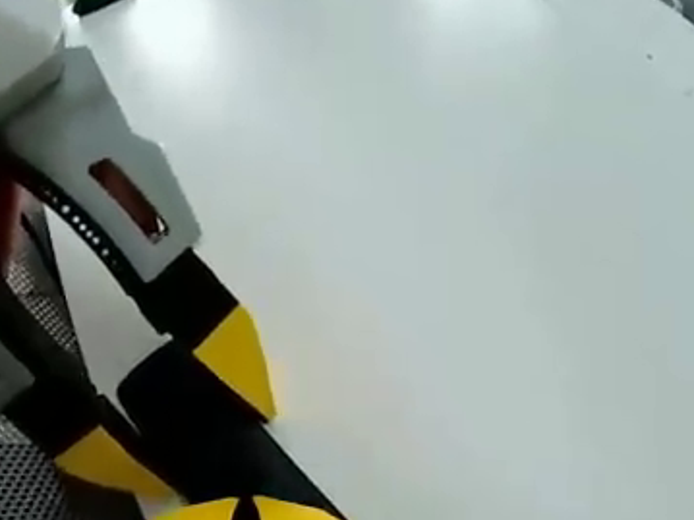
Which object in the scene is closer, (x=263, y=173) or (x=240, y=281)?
(x=240, y=281)

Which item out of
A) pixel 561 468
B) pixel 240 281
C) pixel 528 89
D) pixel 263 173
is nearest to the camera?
pixel 561 468

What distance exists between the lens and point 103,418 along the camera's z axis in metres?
0.110

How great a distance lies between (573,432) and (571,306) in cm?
6.0

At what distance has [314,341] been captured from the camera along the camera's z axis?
16.9 cm

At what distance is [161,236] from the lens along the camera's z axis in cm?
10.2

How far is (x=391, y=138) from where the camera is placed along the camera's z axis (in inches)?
9.47

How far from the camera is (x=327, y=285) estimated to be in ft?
0.606

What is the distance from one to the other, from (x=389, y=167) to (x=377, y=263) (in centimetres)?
6.6

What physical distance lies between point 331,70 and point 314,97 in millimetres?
40

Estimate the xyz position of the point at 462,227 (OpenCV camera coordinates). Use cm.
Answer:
(6.0, -1.8, 20.4)

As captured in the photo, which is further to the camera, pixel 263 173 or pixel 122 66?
pixel 122 66

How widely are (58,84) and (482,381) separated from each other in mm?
178

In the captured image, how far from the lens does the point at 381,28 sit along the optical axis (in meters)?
0.329

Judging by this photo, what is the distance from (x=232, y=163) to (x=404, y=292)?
0.418 ft

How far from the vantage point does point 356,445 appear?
0.144 metres

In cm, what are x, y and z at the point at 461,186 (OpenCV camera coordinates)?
(6.4, -4.1, 21.9)

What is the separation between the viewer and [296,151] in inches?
9.25

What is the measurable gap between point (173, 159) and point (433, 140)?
162 mm

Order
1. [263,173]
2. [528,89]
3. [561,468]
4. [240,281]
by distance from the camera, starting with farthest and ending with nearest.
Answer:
[528,89]
[263,173]
[240,281]
[561,468]

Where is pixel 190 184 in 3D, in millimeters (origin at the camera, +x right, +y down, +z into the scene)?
(-89, -46, 223)

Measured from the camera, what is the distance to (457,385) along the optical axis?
0.522 feet

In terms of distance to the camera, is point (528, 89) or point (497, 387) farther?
point (528, 89)
